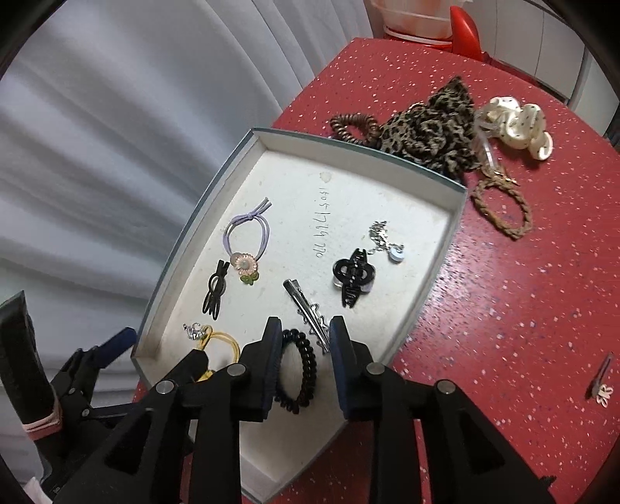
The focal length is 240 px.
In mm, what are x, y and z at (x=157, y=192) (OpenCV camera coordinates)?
(-262, -130, 355)

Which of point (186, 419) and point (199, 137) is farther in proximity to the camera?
point (199, 137)

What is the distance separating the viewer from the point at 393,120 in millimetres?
174

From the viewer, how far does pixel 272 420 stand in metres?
0.17

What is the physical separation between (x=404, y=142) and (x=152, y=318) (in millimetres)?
296

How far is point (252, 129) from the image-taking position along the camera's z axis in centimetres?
21.4

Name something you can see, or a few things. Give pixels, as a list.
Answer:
- red speckled table (523,291)
- small white bow clip (603,390)

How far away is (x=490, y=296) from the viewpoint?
136 mm

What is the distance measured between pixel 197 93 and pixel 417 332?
461mm

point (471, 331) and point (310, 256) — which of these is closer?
point (471, 331)

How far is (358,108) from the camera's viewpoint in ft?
0.72

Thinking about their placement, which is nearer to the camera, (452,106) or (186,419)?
(186,419)

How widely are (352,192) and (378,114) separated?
4.24 inches

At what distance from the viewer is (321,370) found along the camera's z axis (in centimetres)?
16.5

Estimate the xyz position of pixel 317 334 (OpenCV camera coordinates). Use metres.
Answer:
(0.010, 0.051, 0.170)

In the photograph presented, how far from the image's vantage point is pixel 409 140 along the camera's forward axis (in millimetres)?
165

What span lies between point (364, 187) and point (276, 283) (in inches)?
4.27

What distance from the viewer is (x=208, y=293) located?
0.21m
